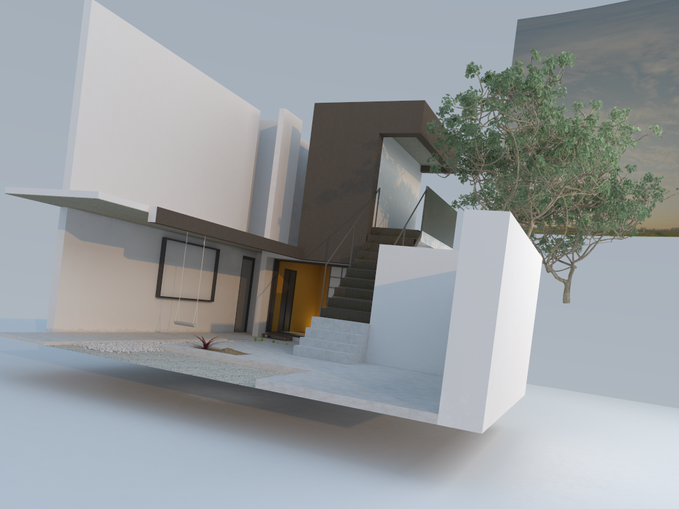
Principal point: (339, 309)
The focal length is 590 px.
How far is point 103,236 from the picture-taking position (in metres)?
10.9

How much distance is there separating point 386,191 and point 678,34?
567 inches

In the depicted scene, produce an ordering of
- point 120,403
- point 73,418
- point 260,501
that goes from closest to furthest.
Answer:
point 260,501
point 73,418
point 120,403

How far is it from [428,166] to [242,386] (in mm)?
8814

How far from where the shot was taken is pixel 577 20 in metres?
23.0

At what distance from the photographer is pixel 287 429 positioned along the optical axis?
809cm

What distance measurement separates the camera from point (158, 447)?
21.1ft

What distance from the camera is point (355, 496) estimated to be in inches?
222

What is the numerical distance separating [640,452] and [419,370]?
12.6 feet

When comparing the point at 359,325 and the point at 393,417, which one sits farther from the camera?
the point at 359,325

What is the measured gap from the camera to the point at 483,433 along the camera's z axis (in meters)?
9.48

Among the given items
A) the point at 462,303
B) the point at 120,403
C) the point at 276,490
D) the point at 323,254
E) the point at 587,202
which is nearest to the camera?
the point at 276,490

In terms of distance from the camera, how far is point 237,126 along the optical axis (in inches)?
565

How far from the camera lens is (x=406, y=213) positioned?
1590 centimetres

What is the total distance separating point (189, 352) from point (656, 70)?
66.8 feet

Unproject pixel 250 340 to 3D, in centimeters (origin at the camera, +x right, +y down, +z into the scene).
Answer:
(-204, 70, 1352)

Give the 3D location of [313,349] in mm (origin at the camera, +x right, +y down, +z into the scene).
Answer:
(-463, 722, 10621)

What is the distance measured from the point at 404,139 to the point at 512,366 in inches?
316

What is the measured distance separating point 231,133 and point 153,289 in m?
4.45

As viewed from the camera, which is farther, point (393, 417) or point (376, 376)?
point (393, 417)

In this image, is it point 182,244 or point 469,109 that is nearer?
point 469,109

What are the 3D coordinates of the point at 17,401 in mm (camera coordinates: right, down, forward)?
(-4270, 1214, 7766)

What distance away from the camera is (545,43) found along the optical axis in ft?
77.7
